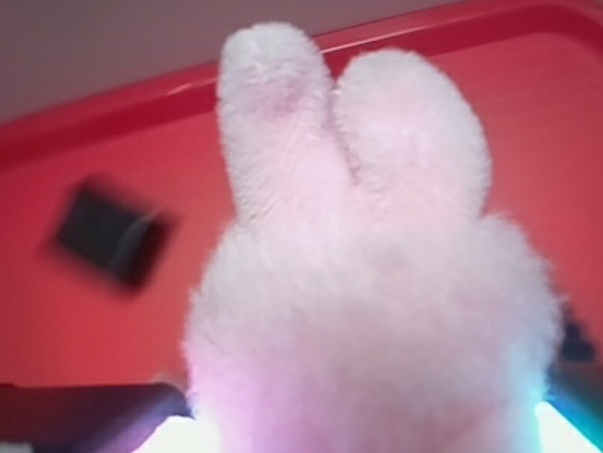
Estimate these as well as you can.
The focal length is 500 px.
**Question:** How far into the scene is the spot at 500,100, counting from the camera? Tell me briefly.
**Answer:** The depth is 24.5cm.

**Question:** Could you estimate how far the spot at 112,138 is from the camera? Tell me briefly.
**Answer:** Approximately 26.6cm.

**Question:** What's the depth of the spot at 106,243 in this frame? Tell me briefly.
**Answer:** Its depth is about 24.4cm.

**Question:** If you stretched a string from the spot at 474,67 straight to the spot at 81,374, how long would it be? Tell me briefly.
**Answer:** It's about 24.9cm.

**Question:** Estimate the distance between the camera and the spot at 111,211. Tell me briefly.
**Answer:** That's 24.8cm.

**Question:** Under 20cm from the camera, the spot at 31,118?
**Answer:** no

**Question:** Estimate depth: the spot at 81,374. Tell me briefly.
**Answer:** The camera is 24.6cm from the spot at 81,374.

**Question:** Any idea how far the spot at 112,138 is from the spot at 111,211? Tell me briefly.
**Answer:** roughly 4.3cm

